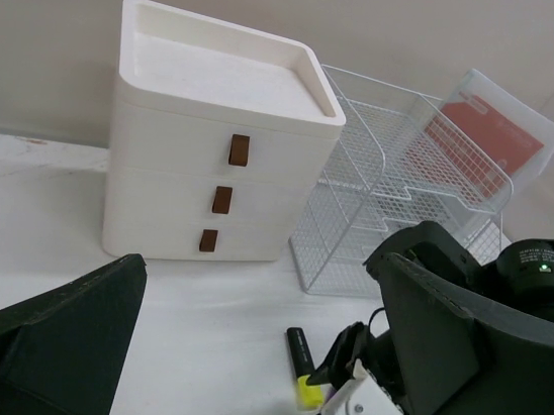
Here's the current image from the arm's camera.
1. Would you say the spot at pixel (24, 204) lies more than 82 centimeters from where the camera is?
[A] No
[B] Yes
A
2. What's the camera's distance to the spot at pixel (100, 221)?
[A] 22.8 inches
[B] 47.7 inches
A
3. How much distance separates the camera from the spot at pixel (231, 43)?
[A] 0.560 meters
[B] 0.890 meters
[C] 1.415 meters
A
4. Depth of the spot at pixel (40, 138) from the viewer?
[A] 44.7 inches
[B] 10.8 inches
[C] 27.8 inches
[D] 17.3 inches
C
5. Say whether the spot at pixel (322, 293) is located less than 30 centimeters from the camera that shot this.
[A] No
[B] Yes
A
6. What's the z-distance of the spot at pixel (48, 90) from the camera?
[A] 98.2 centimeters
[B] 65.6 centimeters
B
